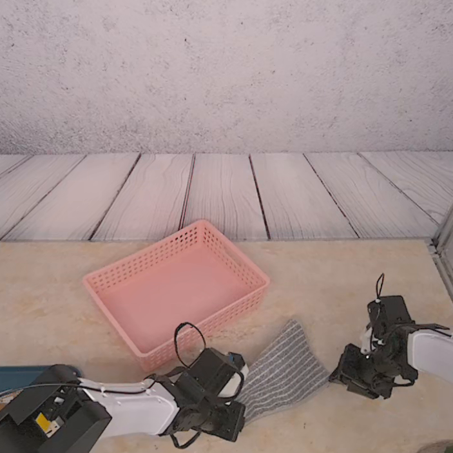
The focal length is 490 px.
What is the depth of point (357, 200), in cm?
117.8
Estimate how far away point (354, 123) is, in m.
1.026
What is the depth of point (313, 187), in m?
1.147
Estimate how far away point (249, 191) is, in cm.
115.7
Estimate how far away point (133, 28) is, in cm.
88.3
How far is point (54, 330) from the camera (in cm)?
107.4
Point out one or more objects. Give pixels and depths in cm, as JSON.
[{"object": "grey striped square dishcloth", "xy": [286, 367], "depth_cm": 93.0}, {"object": "pink plastic basket", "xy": [194, 276], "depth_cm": 113.8}]
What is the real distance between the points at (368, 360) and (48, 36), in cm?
81.9
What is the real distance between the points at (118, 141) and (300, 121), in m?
0.390
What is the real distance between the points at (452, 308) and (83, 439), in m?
0.946
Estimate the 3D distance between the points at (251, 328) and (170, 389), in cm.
40.6
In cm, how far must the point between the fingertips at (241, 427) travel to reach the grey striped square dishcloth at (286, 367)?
14.1
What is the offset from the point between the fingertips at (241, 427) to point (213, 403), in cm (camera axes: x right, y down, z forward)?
-6.0, -7.3, -10.9
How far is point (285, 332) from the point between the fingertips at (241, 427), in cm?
20.8
